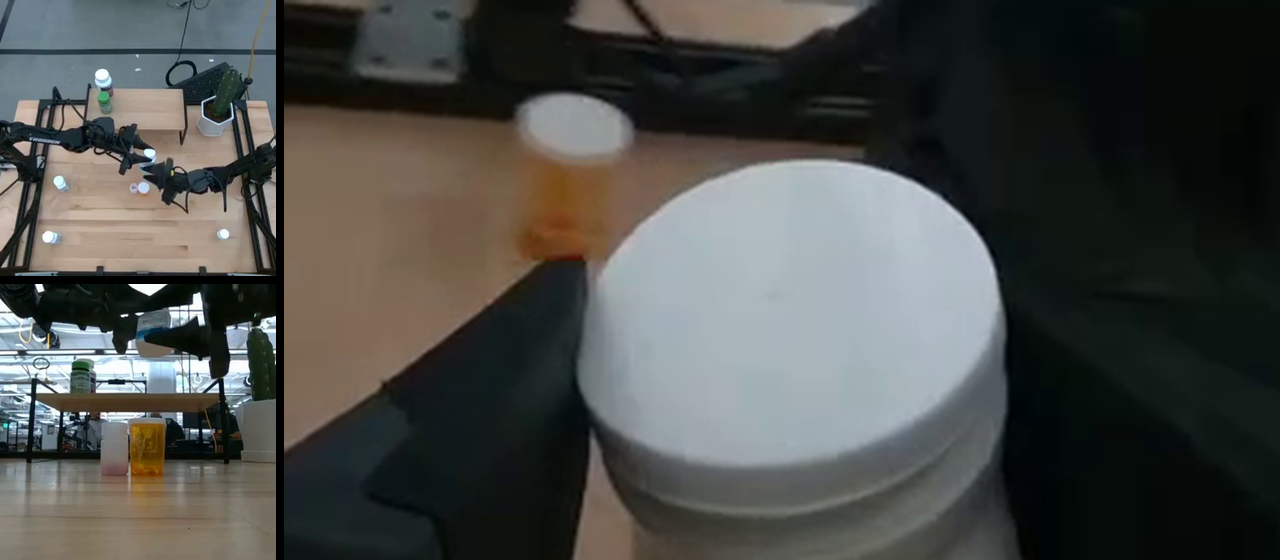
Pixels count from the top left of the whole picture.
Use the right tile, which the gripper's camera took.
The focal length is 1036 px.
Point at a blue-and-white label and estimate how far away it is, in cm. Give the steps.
Location: (785, 383)
Edges: (602, 444), (1005, 420)
Size in pixels = sqrt((1005 - 602)**2 + (444 - 420)**2) = 404 px
True size ~ 3.3 cm
Depth = focal length * true size / size in pixels = 1036 * 3.3 / 404 = 8.5 cm
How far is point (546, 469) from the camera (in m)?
0.082
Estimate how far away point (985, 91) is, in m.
0.142
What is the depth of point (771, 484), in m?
0.075
